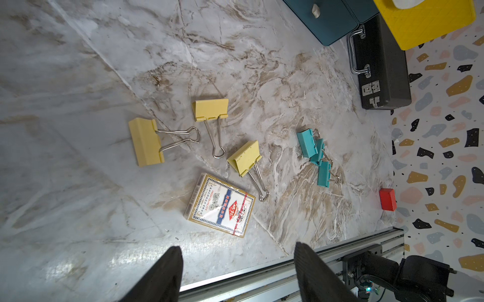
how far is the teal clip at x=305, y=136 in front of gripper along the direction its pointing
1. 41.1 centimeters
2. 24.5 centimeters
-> 2.
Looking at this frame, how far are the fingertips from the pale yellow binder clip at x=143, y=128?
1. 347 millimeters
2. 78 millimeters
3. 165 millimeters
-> 3.
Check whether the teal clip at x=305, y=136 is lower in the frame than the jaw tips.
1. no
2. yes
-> 1.
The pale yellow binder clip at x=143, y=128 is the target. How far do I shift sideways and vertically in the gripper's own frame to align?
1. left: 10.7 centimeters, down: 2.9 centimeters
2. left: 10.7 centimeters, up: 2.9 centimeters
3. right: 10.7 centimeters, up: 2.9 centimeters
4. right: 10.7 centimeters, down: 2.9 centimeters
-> 2.
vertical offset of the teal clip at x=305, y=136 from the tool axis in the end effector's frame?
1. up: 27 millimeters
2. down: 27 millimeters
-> 2.
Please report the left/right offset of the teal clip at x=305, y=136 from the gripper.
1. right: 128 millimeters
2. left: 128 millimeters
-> 1.
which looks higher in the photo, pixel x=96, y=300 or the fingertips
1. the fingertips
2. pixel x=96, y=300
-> 1.
